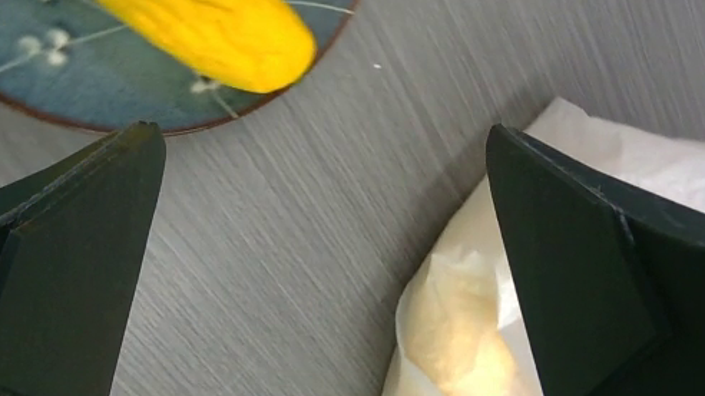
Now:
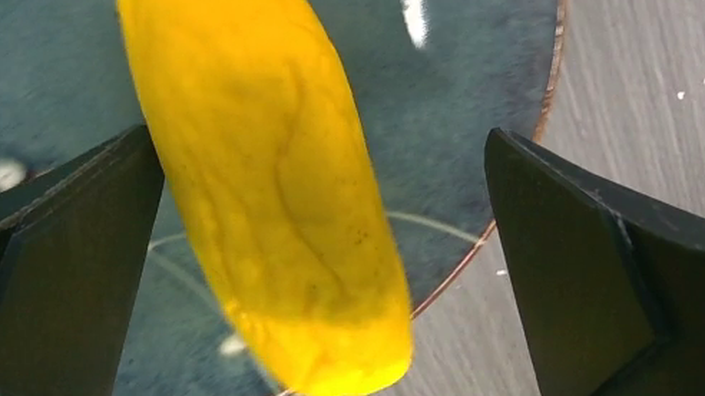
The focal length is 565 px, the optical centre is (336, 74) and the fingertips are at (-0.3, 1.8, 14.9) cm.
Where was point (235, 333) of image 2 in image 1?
[199, 79]
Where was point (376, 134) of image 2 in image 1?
out of view
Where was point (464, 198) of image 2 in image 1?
out of view
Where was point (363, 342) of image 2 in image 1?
[268, 39]
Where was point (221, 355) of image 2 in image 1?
[192, 94]
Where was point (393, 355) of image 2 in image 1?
[295, 41]
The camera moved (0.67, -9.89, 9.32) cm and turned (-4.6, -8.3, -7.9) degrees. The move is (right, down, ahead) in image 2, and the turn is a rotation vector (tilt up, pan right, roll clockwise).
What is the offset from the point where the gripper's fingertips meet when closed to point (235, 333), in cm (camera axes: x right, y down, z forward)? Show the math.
Same point in image 1: (199, 79)
Lens distortion: small
Corrected for the turn = (199, 79) rotated by (4.6, 8.3, 7.9) degrees = (286, 21)
Shift in y = 21 - 333 = -312 px
Pixels from centre = 21 - 74 = -53 px
Depth = (focal length * move down - pixels from centre * move ahead) / shift = (565 * (-9.89) - (-53) * 9.32) / (-312) = (-5587.85 - (-493.96)) / (-312) = -5093.89 / (-312) = 16.3 cm
Right of the camera = (x - centre x) * depth / focal length = (235 - 336) * 16.3 / 565 = -2.9 cm
Down from the camera = (y - centre y) * depth / focal length = (333 - 74) * 16.3 / 565 = 7.5 cm
Offset = (right, down, depth) - fingertips = (-2.9, 7.5, 16.3) - (-0.3, 1.8, 14.9) = (-2.6, 5.7, 1.4) cm
Between the fingers? no
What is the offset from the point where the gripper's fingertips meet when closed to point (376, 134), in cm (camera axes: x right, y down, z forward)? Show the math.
Same point in image 1: out of view, so can't triangulate
Depth by eye ≈ 17.0 cm
Right of the camera = (x - centre x) * depth / focal length = (376 - 336) * 17.0 / 565 = 1.2 cm
Down from the camera = (y - centre y) * depth / focal length = (134 - 74) * 17.0 / 565 = 1.8 cm
Offset = (right, down, depth) - fingertips = (1.2, 1.8, 17.0) - (-0.3, 1.8, 14.9) = (1.5, 0.0, 2.1) cm
Between the fingers? maybe
